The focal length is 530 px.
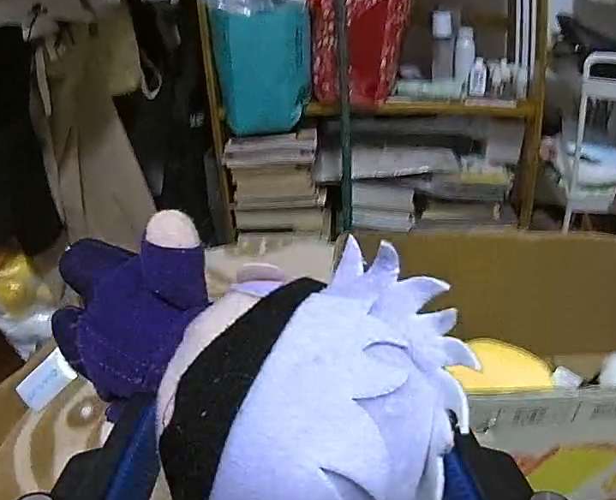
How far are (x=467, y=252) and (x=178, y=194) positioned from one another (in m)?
0.942

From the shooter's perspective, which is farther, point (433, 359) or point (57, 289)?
point (57, 289)

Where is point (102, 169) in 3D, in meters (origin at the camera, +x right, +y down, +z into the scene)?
(-0.420, -0.167, 1.020)

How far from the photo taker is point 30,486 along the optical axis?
31.5cm

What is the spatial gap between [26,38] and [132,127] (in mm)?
332

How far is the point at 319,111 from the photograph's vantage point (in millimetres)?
1048

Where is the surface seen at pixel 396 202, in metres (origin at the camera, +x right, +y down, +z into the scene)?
(0.195, -0.106, 1.159)

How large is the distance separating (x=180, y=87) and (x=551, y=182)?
84.1cm

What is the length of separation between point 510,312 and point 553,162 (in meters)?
0.767

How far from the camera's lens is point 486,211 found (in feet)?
3.820

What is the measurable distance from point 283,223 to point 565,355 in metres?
0.845

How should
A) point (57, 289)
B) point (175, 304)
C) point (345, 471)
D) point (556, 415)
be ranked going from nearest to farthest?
point (345, 471) → point (175, 304) → point (556, 415) → point (57, 289)

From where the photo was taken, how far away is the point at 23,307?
40.33 inches

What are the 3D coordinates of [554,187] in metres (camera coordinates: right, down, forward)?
(0.518, -0.134, 1.020)

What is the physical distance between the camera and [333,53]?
987mm

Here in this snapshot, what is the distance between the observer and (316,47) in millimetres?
997

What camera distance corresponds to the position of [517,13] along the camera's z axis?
3.650 ft

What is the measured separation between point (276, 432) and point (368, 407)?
17 mm

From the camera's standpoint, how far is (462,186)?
1.131 meters

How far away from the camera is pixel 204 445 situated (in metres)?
0.091

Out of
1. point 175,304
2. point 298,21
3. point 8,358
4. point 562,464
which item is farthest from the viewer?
point 8,358

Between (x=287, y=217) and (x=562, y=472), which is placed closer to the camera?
(x=562, y=472)

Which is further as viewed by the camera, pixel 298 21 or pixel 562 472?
pixel 298 21
